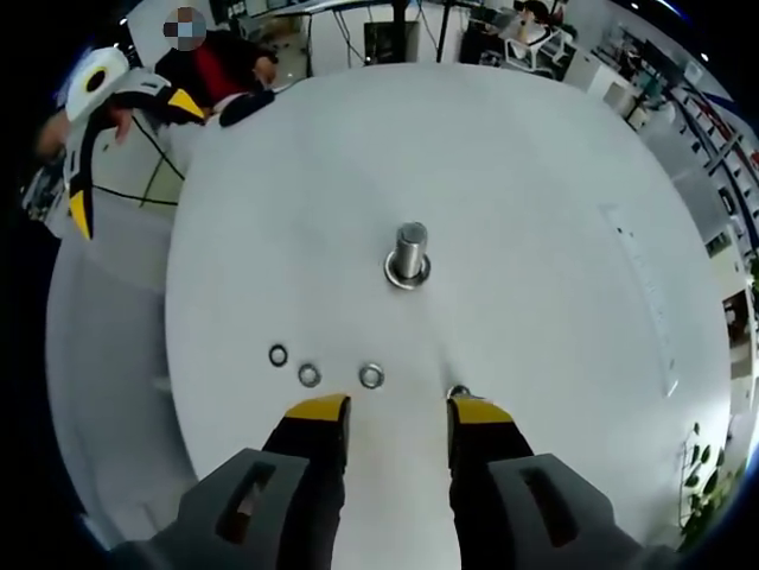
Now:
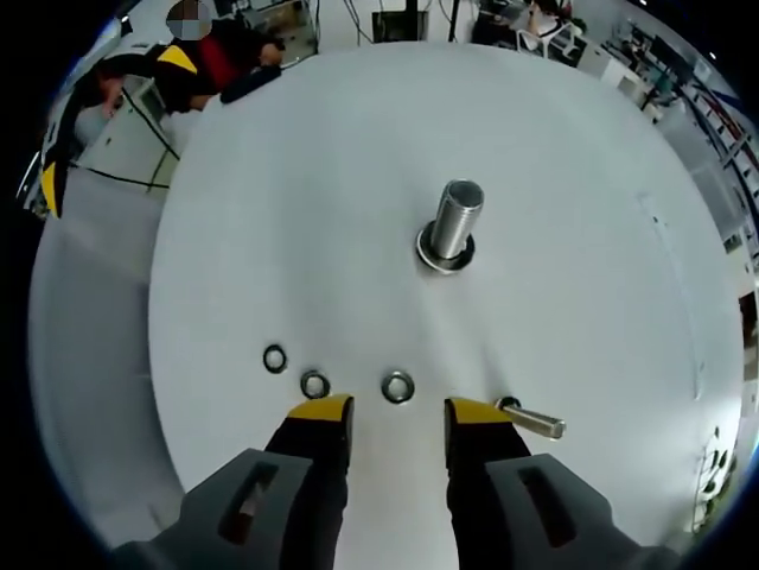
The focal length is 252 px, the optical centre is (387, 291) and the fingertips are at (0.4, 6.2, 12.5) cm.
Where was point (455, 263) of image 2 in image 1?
[416, 280]
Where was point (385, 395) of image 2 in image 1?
[362, 382]
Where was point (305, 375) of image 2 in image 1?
[302, 368]
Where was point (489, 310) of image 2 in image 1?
[444, 316]
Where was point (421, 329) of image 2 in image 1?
[390, 331]
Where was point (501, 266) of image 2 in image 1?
[459, 278]
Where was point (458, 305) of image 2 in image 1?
[420, 313]
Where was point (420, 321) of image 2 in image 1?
[389, 325]
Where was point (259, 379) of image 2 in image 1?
[265, 372]
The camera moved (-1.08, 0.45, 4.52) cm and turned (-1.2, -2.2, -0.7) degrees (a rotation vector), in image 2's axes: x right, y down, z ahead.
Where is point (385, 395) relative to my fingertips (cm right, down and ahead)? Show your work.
In image 1: (362, 382)
Lens distortion: small
With the camera's turn undone = (362, 382) rotated by (1.2, 2.2, 0.7) degrees = (371, 376)
Disparity in y = 376 − 395 = -19 px
Pixels from centre = 376 − 291 = 85 px
Depth = (focal length × move down − pixels from centre × move ahead) / disparity = (252 × 0.45 − 85 × 4.52) / (-19) = (113.4 − 384.2) / (-19) = -270.8 / (-19) = 14.3 cm
Right of the camera ≈ -0.1 cm
Down from the camera ≈ 6.3 cm
Offset = (right, down, depth) − fingertips = (-0.1, 6.3, 14.3) − (0.4, 6.2, 12.5) = (-0.5, 0.1, 1.8) cm
If I closed now, would that point be between the fingertips? no
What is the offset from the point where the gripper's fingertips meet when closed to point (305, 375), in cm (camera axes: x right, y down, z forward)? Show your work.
In image 1: (302, 368)
Lens distortion: small
With the camera's turn undone = (302, 368) rotated by (1.2, 2.2, 0.7) degrees = (312, 360)
Disparity in y = 360 − 375 = -15 px
Pixels from centre = 360 − 291 = 69 px
Depth = (focal length × move down − pixels from centre × move ahead) / disparity = (252 × 0.45 − 69 × 4.52) / (-15) = (113.4 − 311.88) / (-15) = -198.48 / (-15) = 13.2 cm
Right of the camera ≈ -4.7 cm
Down from the camera ≈ 4.8 cm
Offset = (right, down, depth) − fingertips = (-4.7, 4.8, 13.2) − (0.4, 6.2, 12.5) = (-5.1, -1.4, 0.7) cm
If I closed now, would that point be between the fingertips? no
